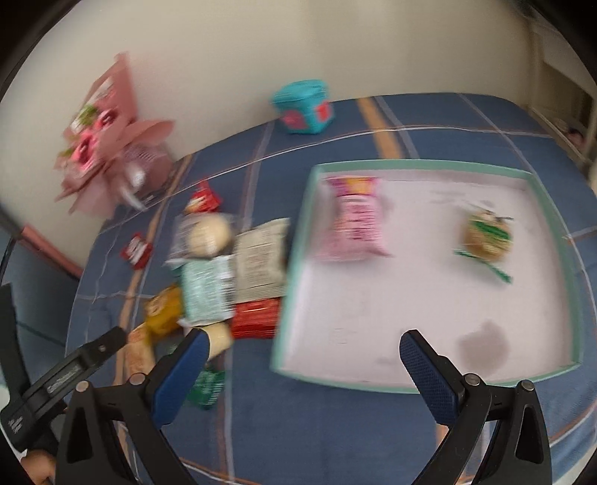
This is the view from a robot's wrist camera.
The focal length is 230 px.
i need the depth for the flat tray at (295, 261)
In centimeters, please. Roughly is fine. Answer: Roughly 21 cm.
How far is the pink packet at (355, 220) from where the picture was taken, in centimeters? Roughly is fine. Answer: I'd say 20 cm.
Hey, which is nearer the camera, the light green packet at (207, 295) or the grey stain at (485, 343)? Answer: The grey stain is nearer.
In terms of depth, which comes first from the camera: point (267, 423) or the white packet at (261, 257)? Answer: Point (267, 423) is closest.
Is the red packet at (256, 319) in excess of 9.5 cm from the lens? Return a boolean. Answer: True
